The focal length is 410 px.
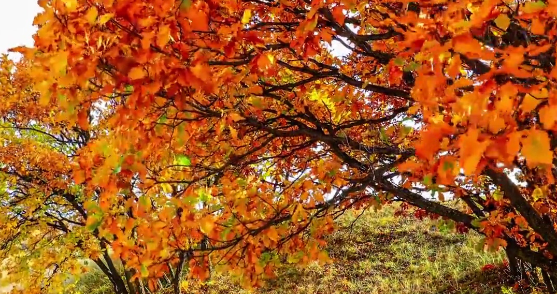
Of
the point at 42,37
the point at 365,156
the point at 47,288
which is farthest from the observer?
the point at 47,288

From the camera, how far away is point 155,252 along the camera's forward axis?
10.0ft

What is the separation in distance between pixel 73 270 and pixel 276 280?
556cm

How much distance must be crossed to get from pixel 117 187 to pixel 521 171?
486cm

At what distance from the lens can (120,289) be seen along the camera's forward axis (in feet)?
36.2

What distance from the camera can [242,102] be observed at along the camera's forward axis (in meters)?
3.27

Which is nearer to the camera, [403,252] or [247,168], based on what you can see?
[247,168]

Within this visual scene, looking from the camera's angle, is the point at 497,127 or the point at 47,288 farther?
the point at 47,288

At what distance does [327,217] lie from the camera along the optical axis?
412 centimetres

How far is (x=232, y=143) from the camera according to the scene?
402 centimetres

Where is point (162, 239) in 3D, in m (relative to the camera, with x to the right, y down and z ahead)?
(-0.86, 0.69, 2.95)

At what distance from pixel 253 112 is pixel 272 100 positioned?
70 cm

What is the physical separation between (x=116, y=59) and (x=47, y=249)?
349 inches

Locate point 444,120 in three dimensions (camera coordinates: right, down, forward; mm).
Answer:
(884, -139, 2236)

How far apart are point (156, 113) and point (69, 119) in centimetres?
63

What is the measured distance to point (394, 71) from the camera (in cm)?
367

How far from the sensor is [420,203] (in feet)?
12.8

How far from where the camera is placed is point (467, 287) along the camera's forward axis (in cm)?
907

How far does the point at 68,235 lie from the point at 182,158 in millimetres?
7666

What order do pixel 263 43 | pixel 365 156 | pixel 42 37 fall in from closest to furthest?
pixel 42 37
pixel 263 43
pixel 365 156

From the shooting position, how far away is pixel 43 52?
219 cm

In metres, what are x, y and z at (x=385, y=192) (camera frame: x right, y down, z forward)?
(1.11, 0.48, 4.32)

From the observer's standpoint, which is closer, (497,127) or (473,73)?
(497,127)
